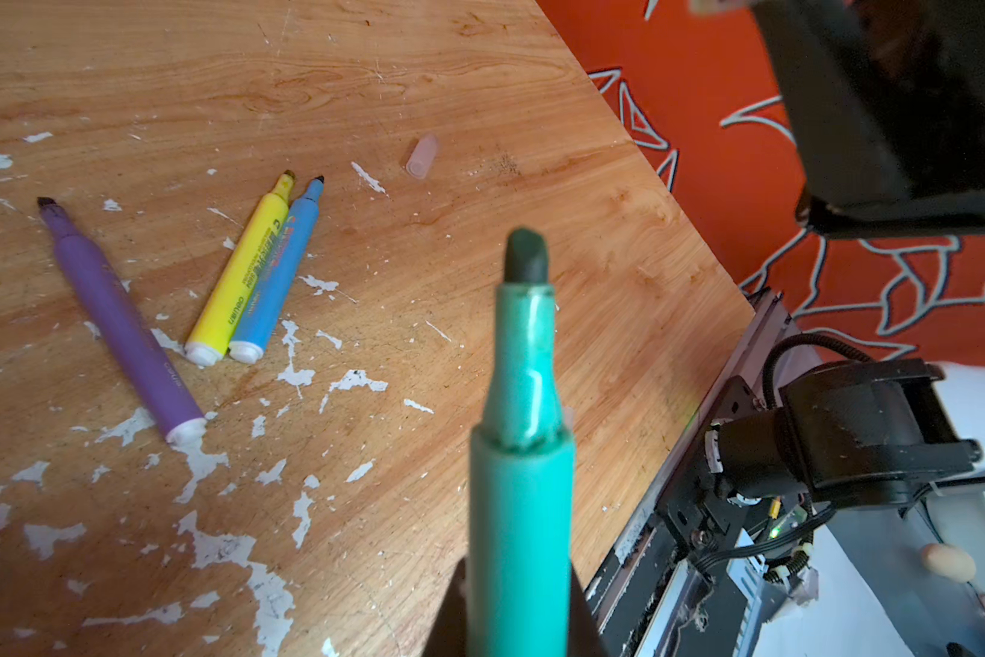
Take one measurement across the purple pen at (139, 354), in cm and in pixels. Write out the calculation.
Real size ≈ 12.3 cm
Endpoints: (42, 197), (193, 441)
Size in pixels = √((193 − 42)² + (441 − 197)²) = 287 px
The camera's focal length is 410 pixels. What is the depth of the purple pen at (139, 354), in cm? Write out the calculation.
Depth = focal length × real size ÷ size in pixels = 410 × 12.3 ÷ 287 = 17.6 cm
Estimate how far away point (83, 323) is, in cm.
18.0
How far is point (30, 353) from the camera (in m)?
0.168
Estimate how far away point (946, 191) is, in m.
0.079
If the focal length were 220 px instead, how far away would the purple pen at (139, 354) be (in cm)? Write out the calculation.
Depth = focal length × real size ÷ size in pixels = 220 × 12.3 ÷ 287 = 9.4 cm
